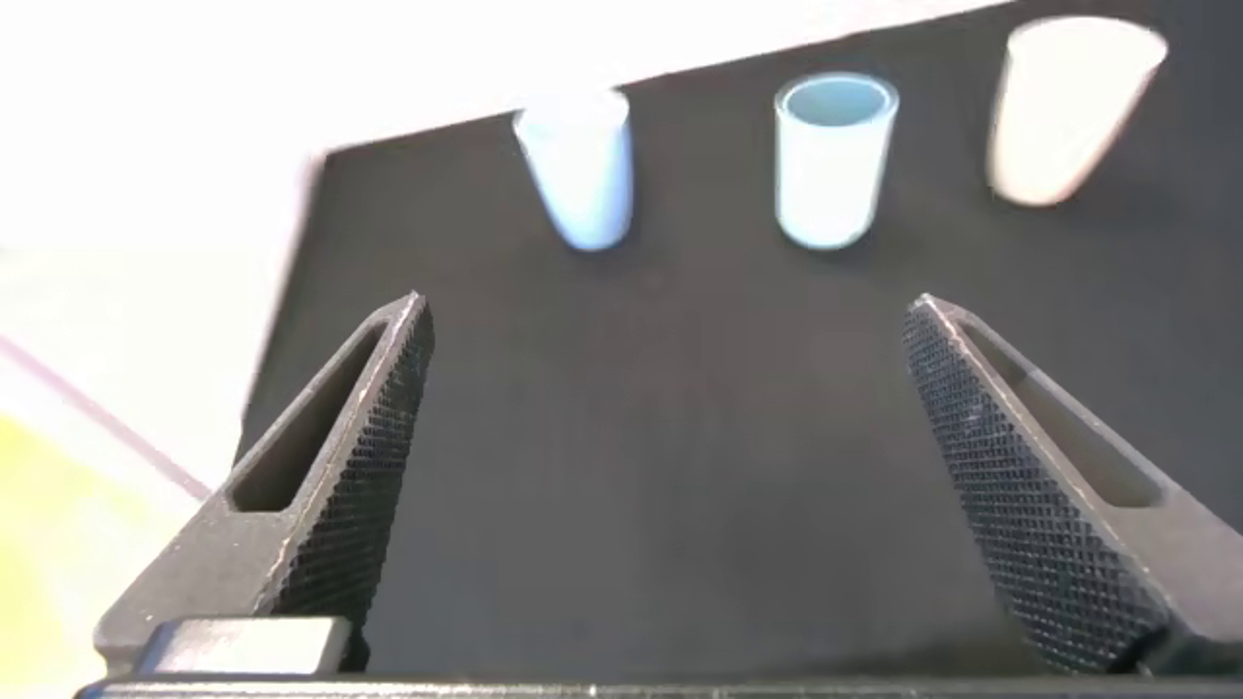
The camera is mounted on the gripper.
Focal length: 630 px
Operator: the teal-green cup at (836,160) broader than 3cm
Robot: Yes
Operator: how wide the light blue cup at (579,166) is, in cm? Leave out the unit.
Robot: 7.4
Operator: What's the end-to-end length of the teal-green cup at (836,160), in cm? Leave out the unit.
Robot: 11.6
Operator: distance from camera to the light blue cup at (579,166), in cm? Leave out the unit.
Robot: 43.3
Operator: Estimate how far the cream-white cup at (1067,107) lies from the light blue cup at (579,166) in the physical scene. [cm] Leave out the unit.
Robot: 30.8
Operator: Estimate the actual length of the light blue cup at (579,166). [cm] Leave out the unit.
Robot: 11.8
